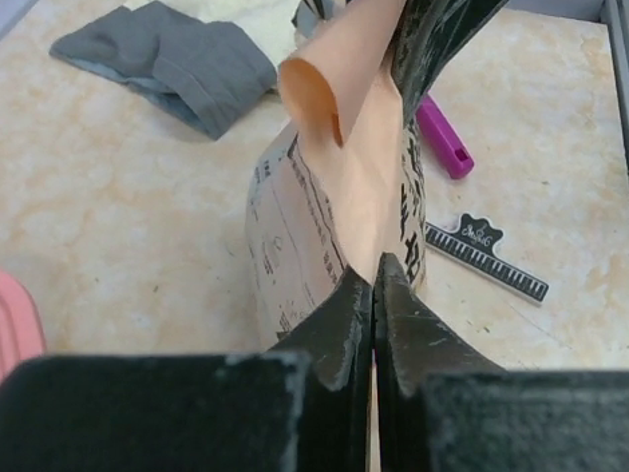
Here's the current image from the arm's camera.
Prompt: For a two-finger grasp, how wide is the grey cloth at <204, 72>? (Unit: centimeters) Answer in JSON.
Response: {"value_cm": 9.4}

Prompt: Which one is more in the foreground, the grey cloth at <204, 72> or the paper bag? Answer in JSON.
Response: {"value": "paper bag"}

